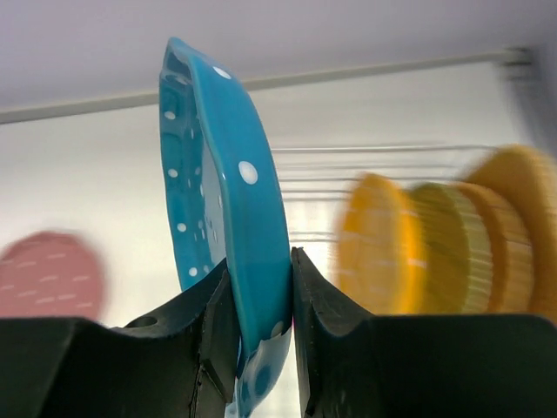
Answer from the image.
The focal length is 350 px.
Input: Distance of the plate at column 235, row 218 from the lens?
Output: 11.0 centimetres
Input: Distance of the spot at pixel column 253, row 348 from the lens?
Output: 11.3 centimetres
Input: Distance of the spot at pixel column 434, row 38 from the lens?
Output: 55.0 centimetres
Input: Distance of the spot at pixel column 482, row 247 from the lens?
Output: 30.5 centimetres
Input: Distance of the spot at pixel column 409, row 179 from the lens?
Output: 52.2 centimetres
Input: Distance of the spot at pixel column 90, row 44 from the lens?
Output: 52.1 centimetres
